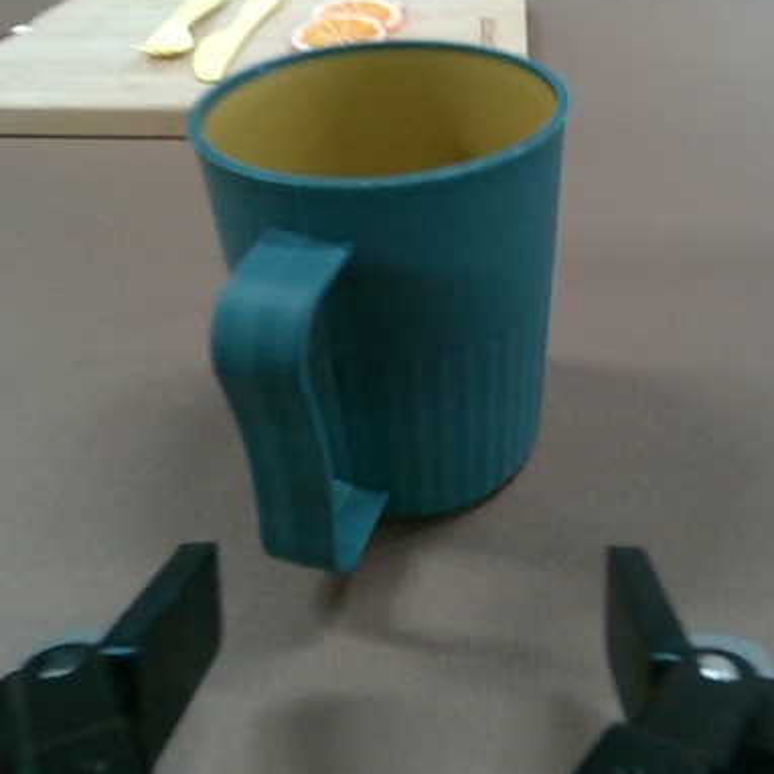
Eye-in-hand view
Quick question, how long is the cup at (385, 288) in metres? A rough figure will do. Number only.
0.12
